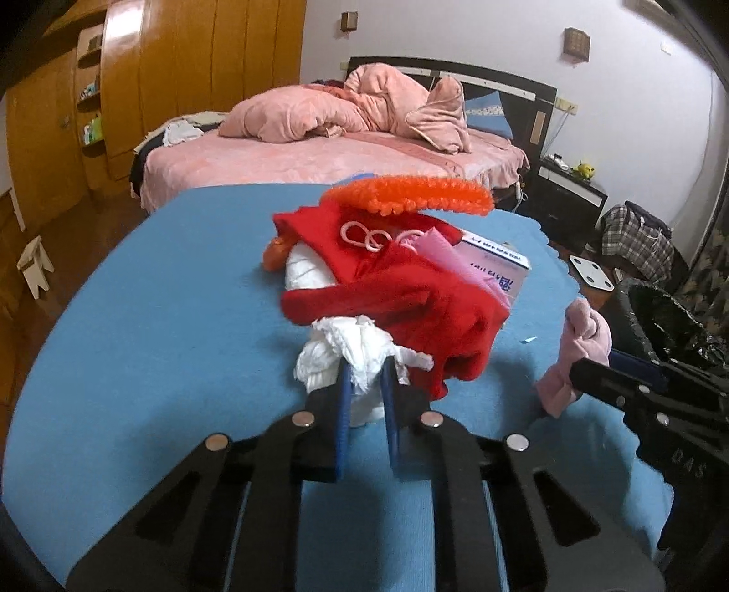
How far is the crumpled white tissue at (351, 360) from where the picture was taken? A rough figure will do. Approx. 11 cm
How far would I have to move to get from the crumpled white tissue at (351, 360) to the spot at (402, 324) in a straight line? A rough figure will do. Approx. 3 cm
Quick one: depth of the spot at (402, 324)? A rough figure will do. Approx. 13 cm
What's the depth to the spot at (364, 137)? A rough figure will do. Approx. 94 cm
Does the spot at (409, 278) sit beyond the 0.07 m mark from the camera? Yep
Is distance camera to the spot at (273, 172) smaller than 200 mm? Nope
